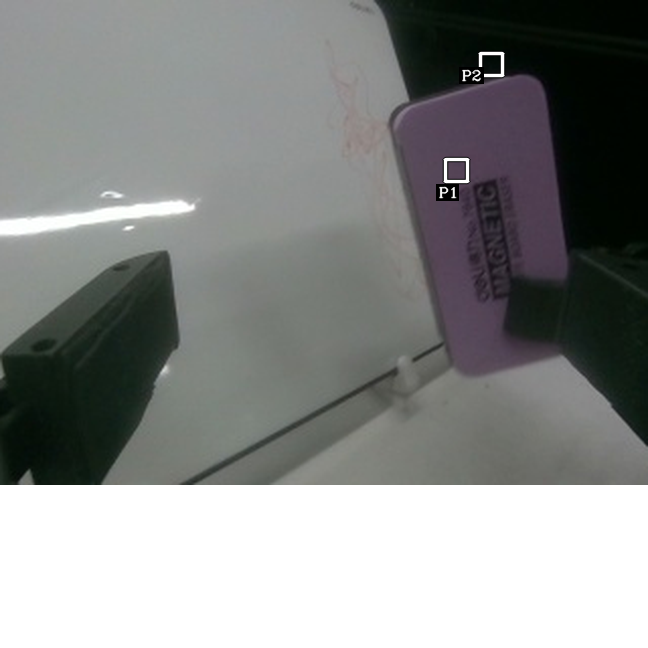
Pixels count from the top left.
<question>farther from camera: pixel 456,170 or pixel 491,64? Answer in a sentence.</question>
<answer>Pixel 491,64 is deeper.</answer>
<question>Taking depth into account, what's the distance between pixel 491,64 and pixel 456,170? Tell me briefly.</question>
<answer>Roughly 45.1 inches.</answer>
